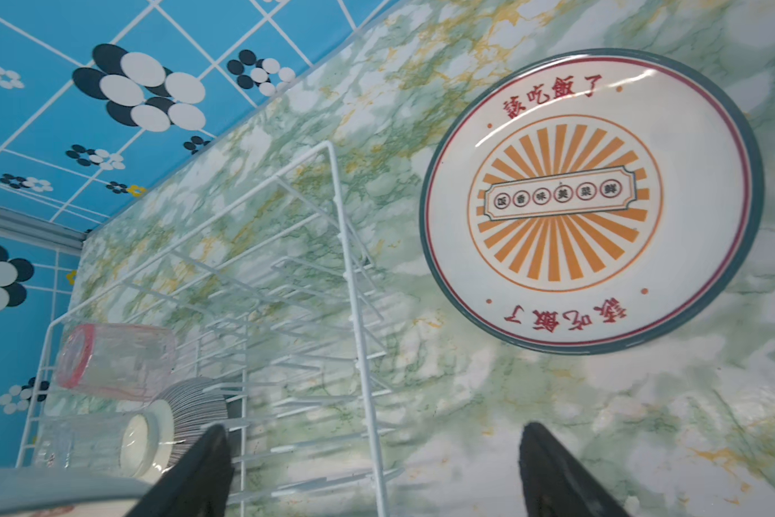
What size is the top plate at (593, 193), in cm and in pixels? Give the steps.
Real size ~ 19.4 cm
Edge pixels: (536, 63), (647, 340)
Size in the image = sqrt((647 - 536)**2 + (340 - 63)**2) = 298 px
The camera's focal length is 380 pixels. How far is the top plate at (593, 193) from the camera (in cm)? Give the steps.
Distance from the camera = focal length * real size / size in the image = 380 * 19.4 / 298 = 24.7 cm
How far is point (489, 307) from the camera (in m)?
0.259
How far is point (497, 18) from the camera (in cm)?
37.1
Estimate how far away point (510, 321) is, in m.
0.248
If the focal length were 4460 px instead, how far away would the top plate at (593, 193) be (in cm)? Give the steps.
Distance from the camera = focal length * real size / size in the image = 4460 * 19.4 / 298 = 290.3 cm
